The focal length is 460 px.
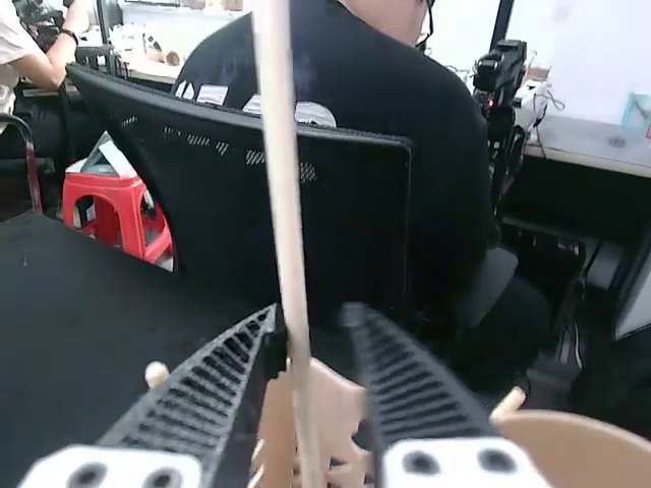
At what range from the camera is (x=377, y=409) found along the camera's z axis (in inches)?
3.48

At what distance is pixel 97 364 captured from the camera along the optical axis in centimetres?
37.2

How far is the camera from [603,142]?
1274 mm

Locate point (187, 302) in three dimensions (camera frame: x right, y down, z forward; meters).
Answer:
(-0.129, 0.063, 0.450)

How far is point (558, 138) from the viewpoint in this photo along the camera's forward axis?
1.28 m

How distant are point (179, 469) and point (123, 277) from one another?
1.453ft

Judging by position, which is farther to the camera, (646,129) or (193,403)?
(646,129)

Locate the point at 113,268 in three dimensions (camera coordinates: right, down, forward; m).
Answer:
(-0.218, 0.033, 0.489)

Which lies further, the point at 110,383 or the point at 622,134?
the point at 622,134

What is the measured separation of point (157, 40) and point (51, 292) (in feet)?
5.55

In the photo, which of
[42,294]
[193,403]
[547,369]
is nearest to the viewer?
[193,403]

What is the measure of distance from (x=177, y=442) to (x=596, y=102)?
166.1 cm

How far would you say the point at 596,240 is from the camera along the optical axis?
137.2 cm

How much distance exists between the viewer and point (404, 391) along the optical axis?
0.09 meters

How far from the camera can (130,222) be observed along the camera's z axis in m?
1.28

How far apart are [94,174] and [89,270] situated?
897 mm

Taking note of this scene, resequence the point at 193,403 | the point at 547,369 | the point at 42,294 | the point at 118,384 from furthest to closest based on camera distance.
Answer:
the point at 547,369
the point at 42,294
the point at 118,384
the point at 193,403

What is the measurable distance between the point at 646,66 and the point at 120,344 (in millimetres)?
1565

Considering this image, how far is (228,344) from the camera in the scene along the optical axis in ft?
0.36

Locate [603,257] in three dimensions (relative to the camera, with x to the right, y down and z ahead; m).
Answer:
(0.850, 0.061, 1.391)

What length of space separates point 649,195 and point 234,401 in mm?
1488

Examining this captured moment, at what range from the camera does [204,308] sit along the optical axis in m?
0.44

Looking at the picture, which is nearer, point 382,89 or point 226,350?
point 226,350
